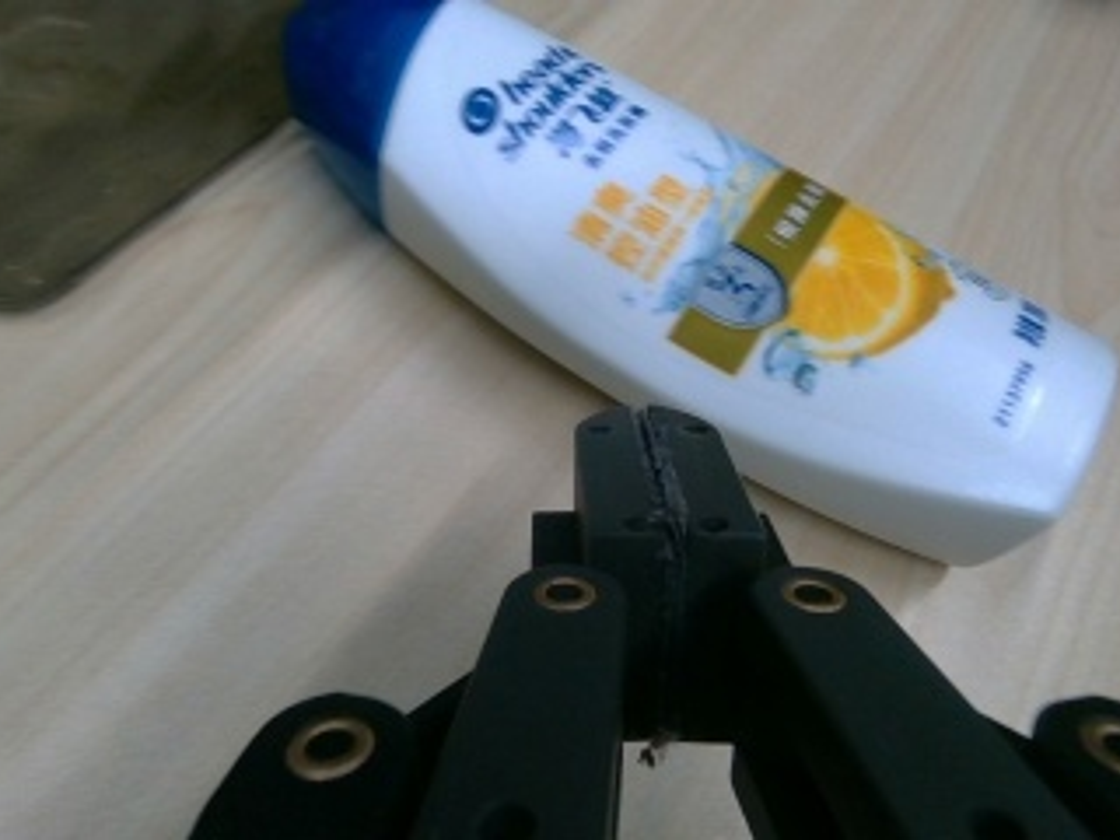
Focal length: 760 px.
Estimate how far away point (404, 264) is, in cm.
16.5
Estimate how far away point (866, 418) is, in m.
0.129
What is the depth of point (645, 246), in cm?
13.8
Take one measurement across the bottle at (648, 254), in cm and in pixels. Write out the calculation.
Actual size: about 16.8 cm
Endpoints: (285, 52), (1071, 489)
Apparent size = sqrt((1071 - 285)^2 + (489 - 52)^2) = 899 px
